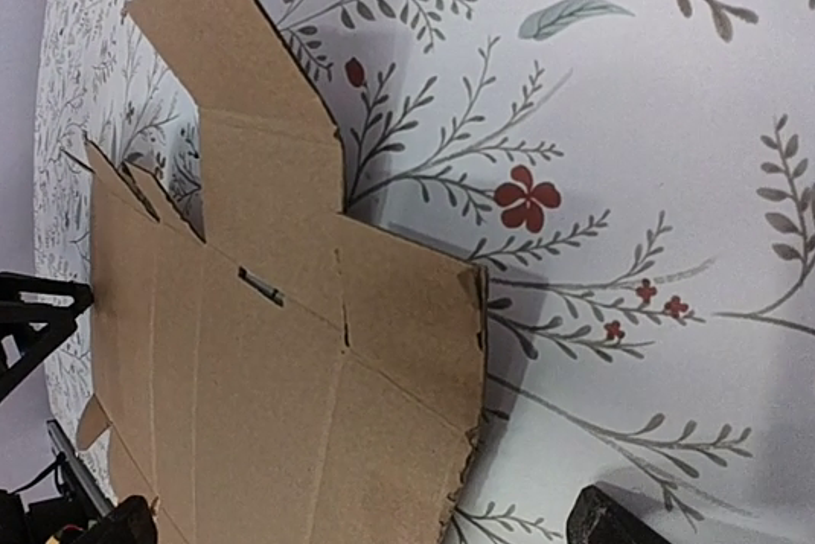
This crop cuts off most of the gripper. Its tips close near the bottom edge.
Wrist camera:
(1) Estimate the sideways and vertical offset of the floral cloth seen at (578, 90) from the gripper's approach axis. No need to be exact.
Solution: Right 2 inches, up 3 inches.
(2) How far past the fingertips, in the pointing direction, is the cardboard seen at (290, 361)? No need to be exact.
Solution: Approx. 3 inches.
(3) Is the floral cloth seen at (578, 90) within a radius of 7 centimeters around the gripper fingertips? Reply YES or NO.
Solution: NO.
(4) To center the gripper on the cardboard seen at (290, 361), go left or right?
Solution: Left.
